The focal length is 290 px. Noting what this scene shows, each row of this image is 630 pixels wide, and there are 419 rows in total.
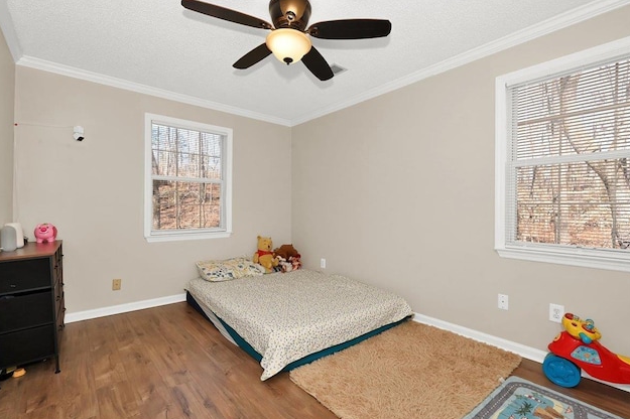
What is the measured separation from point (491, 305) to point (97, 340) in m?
3.44

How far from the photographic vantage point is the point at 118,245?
323 cm

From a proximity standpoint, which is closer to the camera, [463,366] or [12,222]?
[463,366]

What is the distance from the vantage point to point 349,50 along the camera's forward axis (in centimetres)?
259

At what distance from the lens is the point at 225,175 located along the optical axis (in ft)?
13.3

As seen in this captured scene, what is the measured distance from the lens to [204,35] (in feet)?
7.74

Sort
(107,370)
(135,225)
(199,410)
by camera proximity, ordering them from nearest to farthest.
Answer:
(199,410) < (107,370) < (135,225)

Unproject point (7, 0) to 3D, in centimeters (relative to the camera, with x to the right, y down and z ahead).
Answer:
(-205, -139, 196)

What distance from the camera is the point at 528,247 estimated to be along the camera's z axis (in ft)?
7.86

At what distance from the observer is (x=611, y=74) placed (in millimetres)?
2052

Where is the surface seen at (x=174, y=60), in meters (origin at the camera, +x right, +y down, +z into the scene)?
(-1.31, -1.39, 2.76)

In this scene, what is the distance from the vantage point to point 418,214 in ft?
9.94

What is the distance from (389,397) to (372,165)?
2.36m

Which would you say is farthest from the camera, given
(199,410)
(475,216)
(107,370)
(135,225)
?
(135,225)

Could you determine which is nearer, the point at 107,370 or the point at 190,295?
the point at 107,370

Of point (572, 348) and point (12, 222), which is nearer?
point (572, 348)

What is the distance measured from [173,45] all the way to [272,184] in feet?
7.60

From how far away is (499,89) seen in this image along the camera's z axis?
247cm

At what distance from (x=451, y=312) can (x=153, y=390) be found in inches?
98.5

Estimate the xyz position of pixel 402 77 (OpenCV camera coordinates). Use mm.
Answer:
(913, -1382, 3092)

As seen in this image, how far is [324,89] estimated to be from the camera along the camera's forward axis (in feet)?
11.2

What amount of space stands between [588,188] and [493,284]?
980mm

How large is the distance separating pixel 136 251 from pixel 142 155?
1.10 metres
